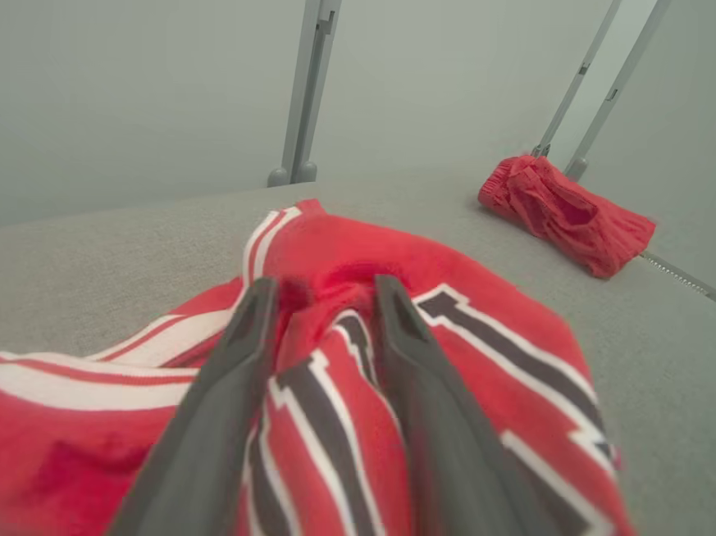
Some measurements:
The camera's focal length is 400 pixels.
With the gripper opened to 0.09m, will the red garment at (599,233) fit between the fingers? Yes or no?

yes

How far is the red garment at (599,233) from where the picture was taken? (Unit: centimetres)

35.0

